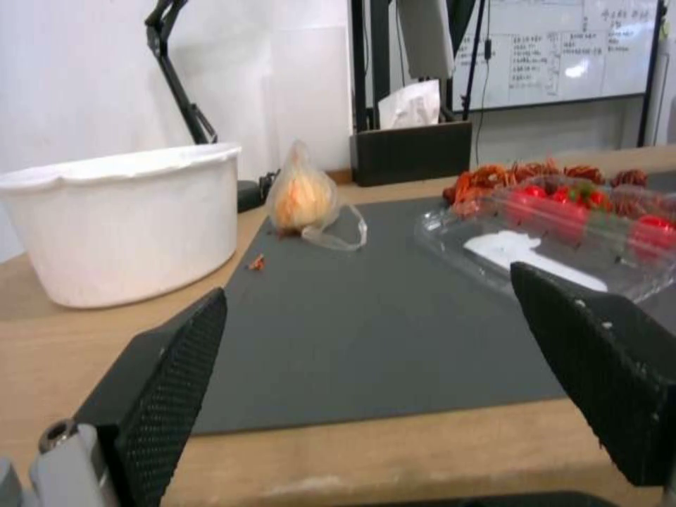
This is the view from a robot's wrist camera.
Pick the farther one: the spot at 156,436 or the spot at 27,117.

the spot at 27,117

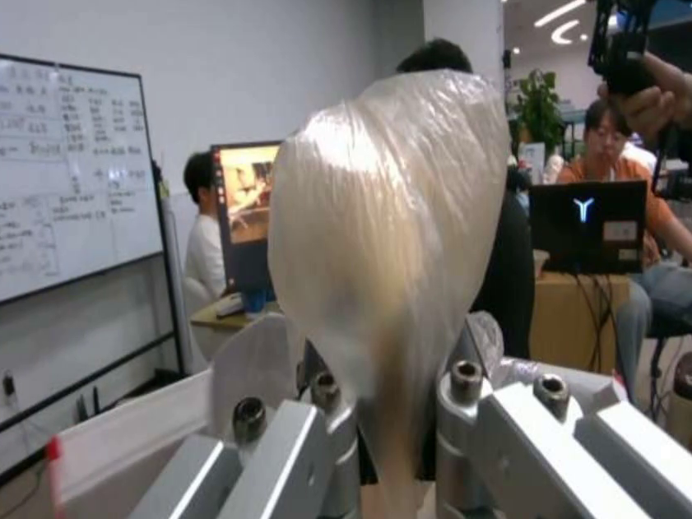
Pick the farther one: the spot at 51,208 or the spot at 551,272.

the spot at 51,208

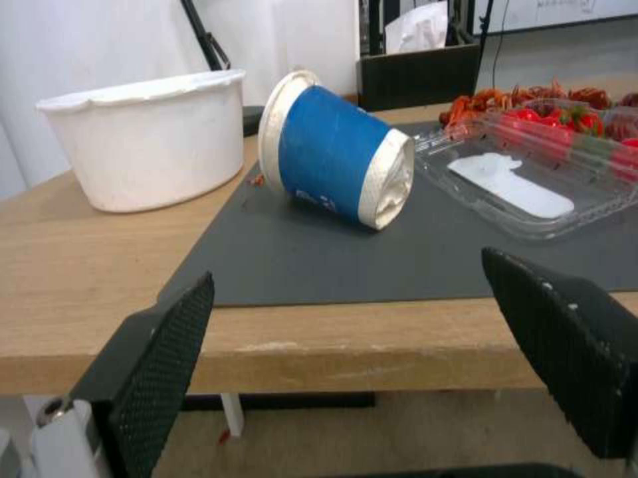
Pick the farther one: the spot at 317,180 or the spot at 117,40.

the spot at 117,40

